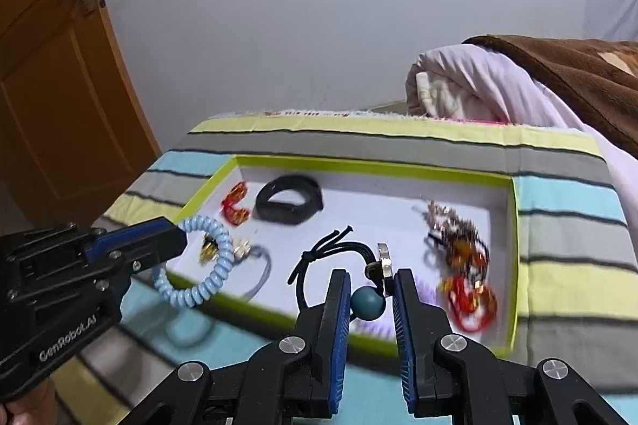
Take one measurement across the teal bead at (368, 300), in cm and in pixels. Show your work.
Real size ≈ 1.4 cm
Edge pixels: (368, 285), (368, 321)
Size in the image = 321 - 285 = 36 px
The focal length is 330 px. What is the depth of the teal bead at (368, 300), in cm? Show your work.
Depth = focal length × real size / size in the image = 330 × 1.4 / 36 = 12.8 cm
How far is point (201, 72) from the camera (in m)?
1.148
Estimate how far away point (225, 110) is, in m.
1.271
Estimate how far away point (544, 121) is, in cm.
43.6
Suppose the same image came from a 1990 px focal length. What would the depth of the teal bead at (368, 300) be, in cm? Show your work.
Depth = focal length × real size / size in the image = 1990 × 1.4 / 36 = 77.4 cm
